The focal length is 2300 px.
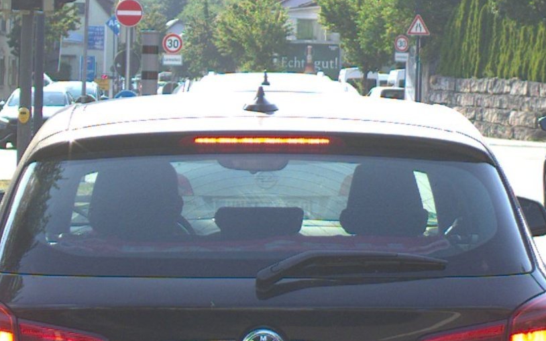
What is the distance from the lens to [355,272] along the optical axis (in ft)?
18.3

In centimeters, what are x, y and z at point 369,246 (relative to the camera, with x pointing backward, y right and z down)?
(-567, 24, 19)

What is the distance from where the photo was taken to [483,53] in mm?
79589

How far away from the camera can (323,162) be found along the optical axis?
18.2ft

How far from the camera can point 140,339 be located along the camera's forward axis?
5.17 meters

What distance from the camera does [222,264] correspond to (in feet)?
18.3

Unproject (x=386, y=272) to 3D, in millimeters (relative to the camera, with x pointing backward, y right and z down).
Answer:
(-5684, 281, 248)

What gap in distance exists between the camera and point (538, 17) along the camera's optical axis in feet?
206

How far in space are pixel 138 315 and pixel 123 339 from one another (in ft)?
0.48

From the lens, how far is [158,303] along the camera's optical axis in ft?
16.9

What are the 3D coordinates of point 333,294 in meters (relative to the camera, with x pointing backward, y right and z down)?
(-5.18, 0.14, 0.28)

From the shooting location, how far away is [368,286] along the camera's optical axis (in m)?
5.22

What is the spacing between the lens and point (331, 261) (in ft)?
18.3
